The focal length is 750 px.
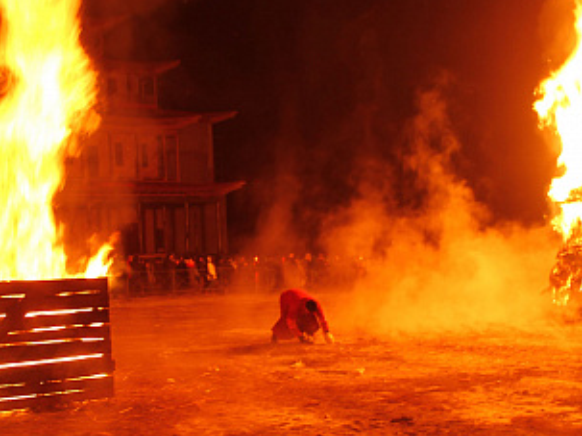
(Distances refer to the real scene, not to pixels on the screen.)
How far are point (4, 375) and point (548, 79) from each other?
10.3 m

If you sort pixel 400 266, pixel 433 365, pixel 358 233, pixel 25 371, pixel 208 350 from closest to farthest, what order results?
pixel 25 371 → pixel 433 365 → pixel 208 350 → pixel 400 266 → pixel 358 233

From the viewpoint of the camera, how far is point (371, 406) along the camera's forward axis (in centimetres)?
648

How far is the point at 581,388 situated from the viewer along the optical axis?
22.7 ft

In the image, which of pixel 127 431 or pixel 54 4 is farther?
pixel 54 4

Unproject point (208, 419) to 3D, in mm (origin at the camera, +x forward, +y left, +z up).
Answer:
(6209, 674, -1653)

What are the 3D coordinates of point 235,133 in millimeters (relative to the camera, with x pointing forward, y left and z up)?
(43243, 3182, 4858)

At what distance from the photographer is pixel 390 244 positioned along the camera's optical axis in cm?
2153

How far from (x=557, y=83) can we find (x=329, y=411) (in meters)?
8.90

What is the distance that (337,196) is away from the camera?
3606 cm

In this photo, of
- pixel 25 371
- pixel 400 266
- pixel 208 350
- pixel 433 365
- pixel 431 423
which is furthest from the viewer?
pixel 400 266

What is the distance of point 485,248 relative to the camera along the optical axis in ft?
58.6

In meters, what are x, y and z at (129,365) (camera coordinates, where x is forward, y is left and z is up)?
(9.30, 1.97, -1.81)

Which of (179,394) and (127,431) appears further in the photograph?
(179,394)

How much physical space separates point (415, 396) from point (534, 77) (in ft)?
70.4

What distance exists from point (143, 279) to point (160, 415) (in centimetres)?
1868

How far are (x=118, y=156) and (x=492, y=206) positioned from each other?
15.3 metres

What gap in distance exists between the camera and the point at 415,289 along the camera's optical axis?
1715 centimetres

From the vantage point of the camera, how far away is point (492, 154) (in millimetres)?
29279

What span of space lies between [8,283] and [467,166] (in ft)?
81.3

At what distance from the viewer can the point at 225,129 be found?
43288mm

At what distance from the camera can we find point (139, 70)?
3166cm
